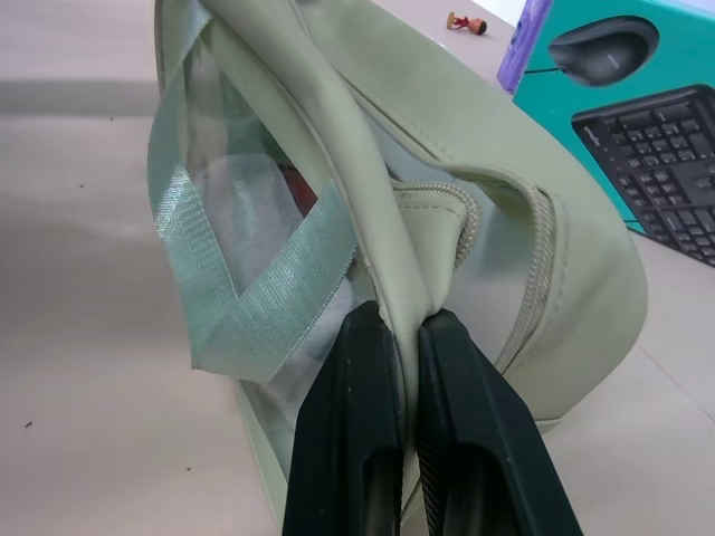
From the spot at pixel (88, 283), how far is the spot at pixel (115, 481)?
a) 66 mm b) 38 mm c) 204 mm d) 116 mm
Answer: d
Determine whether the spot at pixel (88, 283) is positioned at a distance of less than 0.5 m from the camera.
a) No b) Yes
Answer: b
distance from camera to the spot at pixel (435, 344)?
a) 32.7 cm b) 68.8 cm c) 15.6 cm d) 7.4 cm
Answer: d
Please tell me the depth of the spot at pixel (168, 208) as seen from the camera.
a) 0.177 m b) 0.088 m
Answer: a
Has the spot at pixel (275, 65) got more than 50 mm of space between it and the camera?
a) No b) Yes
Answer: b
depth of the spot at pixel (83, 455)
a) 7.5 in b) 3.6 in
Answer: a
